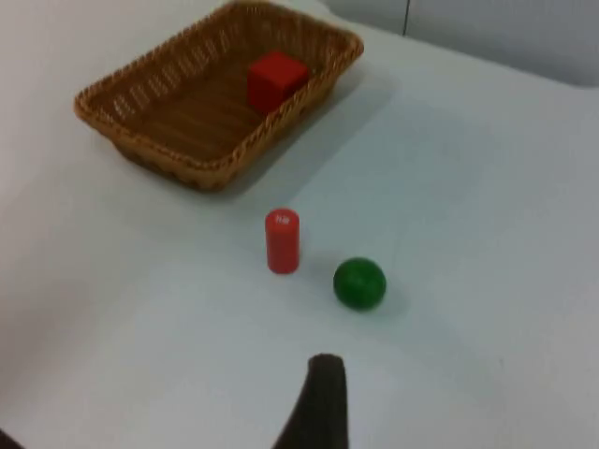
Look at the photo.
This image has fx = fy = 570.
Prompt: Tell me which of the point at (216, 83) and the point at (362, 27) sits nearer to the lens.
Response: the point at (216, 83)

Prompt: Which one is deeper in the image, the point at (418, 123) or the point at (342, 335)?
Response: the point at (418, 123)

Prompt: camera to the point at (445, 243) distance pls
In mm, please. A rough figure will do.
Response: 524 mm

Prompt: What is the Euclidean distance between the point at (418, 123) and the point at (342, 335) in mm? A rough figure will do.
Response: 300 mm

